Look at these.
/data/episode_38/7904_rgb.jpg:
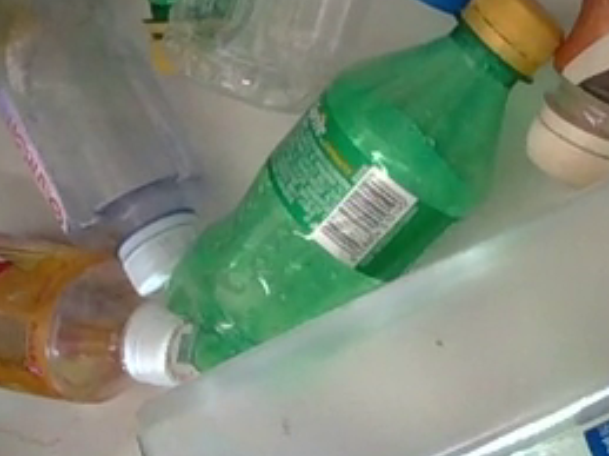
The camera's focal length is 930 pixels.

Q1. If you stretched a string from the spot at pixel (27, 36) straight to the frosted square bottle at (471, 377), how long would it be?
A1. Somewhere around 8.8in.

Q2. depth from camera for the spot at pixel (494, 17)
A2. I'd estimate 10.6in.

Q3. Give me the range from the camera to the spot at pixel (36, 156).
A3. It's 14.0in away.

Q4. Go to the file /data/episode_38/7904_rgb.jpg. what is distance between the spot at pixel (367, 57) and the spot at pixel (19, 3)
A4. Best guess: 5.8in.

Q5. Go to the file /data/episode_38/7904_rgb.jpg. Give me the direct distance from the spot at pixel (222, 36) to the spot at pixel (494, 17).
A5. Somewhere around 3.5in.

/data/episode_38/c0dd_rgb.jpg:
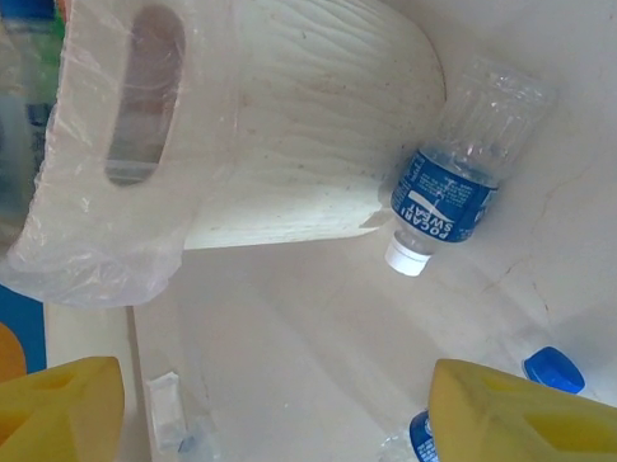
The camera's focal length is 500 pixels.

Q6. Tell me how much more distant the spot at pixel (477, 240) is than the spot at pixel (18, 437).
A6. My estimate is 12.7in.

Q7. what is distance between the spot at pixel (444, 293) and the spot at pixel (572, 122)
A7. They're about 6.1in apart.

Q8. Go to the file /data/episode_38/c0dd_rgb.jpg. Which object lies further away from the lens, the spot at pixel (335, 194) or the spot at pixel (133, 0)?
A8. The more distant is the spot at pixel (335, 194).

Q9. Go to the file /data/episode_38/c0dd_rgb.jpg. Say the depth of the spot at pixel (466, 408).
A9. That's 3.2in.

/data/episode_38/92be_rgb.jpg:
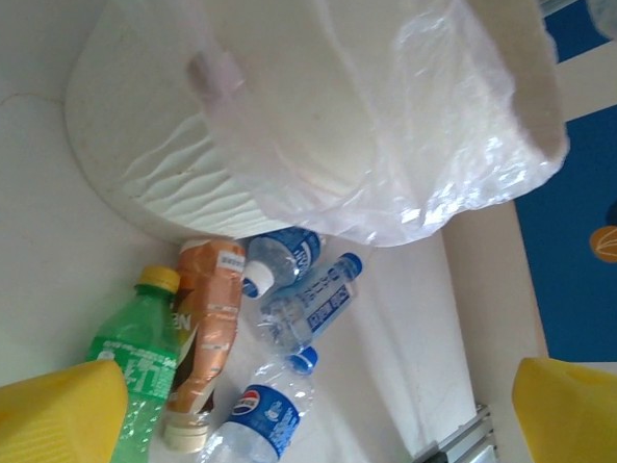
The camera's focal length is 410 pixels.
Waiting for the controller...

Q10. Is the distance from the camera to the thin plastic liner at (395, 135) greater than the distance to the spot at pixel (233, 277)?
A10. No

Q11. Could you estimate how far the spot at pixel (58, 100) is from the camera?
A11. The camera is 12.8in from the spot at pixel (58, 100).

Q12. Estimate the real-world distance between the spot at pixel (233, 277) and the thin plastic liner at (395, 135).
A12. Close to 8.5in.

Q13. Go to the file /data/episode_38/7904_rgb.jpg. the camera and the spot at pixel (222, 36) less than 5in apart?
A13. No

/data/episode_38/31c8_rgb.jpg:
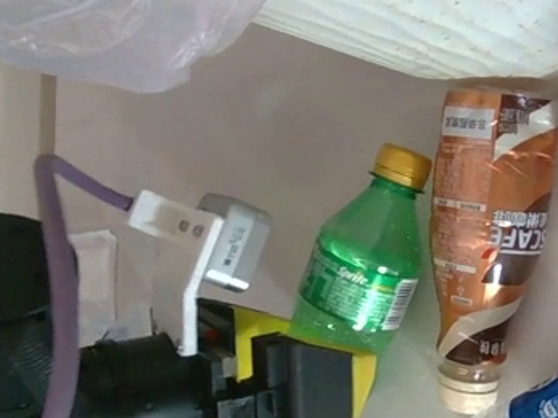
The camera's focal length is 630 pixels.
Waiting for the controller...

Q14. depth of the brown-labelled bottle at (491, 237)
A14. Its depth is about 11.3in.

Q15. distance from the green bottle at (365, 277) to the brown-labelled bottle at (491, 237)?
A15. Around 2.8in, point to point.

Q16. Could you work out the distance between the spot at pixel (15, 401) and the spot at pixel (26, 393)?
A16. Straight line: 0.2in.

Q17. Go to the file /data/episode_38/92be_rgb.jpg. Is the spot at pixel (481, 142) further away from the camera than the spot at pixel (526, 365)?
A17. Yes

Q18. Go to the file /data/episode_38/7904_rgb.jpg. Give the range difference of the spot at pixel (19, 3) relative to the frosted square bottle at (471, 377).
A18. Around 5.0in deeper.

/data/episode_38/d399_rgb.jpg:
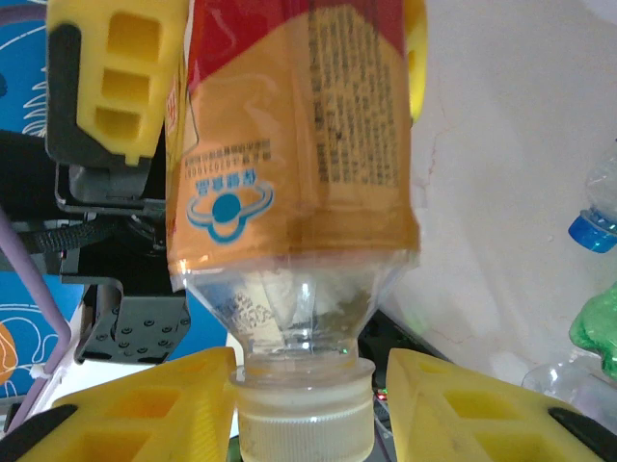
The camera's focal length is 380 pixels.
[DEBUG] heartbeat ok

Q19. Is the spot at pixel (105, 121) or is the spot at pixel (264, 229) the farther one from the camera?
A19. The spot at pixel (105, 121) is more distant.

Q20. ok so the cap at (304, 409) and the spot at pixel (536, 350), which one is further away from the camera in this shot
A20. I think the spot at pixel (536, 350).

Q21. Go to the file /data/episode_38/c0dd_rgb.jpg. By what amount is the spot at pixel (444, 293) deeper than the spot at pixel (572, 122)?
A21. Roughly 2.7in farther from the camera.

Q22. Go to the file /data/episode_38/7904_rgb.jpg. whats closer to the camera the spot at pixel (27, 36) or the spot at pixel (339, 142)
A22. The spot at pixel (339, 142).

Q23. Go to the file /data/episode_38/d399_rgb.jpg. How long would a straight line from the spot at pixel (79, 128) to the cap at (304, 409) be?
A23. Estimated: 3.2in.

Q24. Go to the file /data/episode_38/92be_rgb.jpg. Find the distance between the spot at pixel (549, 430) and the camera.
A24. 3.2in, roughly.

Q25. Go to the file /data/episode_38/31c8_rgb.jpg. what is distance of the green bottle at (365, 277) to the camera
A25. Somewhere near 12.9in.

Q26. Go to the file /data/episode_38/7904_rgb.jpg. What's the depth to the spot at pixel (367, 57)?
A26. Maybe 11.9in.

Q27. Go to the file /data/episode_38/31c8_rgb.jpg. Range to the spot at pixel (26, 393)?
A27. 9.2in or so.

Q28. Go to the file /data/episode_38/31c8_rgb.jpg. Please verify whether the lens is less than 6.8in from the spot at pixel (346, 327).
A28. No

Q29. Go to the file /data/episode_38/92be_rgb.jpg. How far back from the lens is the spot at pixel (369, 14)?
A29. The depth is 5.1in.

